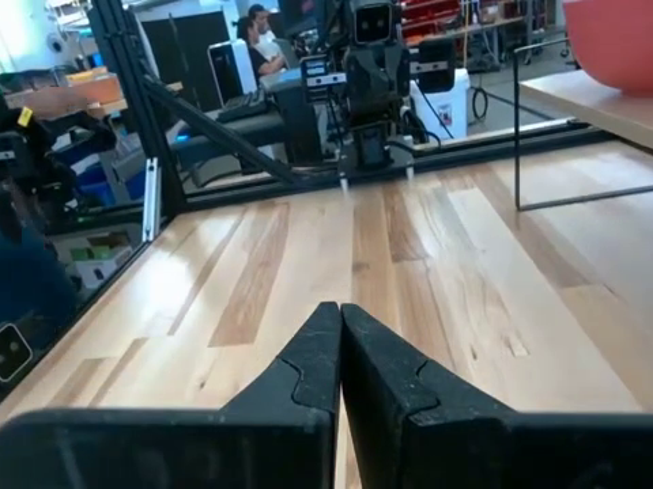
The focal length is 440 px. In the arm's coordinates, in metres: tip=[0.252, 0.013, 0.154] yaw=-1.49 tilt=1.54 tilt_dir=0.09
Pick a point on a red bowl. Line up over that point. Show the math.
Red bowl: pixel (649, 42)
Spot straight below the gripper: below the picture
Offset right in the picture ~ 0.242 m
Offset up in the picture ~ 0.239 m
Picture right, in the arm's axes = (cos(yaw), sin(yaw)) = (cos(-1.49), sin(-1.49)) = (0.081, -0.997)
Picture up, in the arm's axes = (-sin(yaw), cos(yaw)) = (0.997, 0.081)
Move = offset right * picture right + offset up * picture up = 0.242 * (0.081, -0.997) + 0.239 * (0.997, 0.081) = (0.258, -0.222) m
Goal = tip + move = (0.252, 0.013) + (0.258, -0.222) = (0.510, -0.209) m
Length of the move = sqrt(0.258**2 + (-0.222)**2) = 0.340 m
Lined up already (within 0.02 m)? 0.340 >= 0.02, so no
